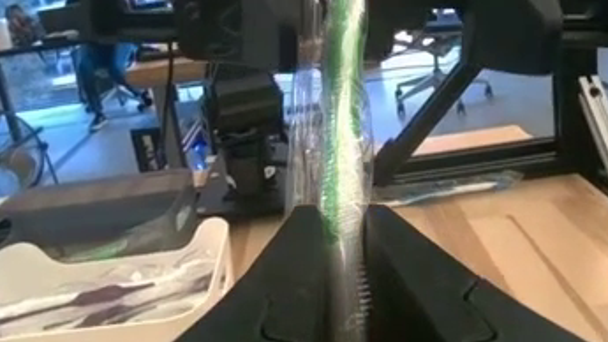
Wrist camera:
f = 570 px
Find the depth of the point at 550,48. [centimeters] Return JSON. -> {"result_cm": 11.3}
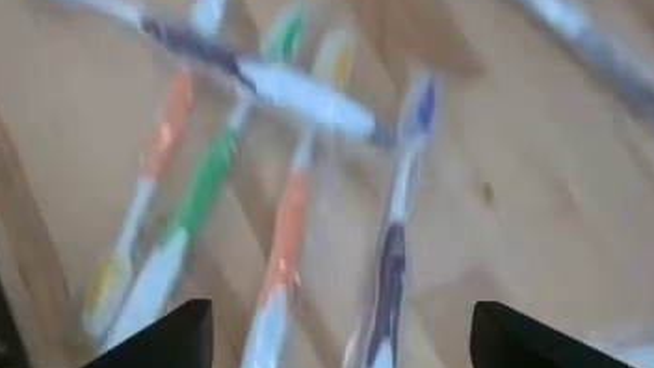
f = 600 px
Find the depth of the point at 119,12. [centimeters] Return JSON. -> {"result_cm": 26.7}
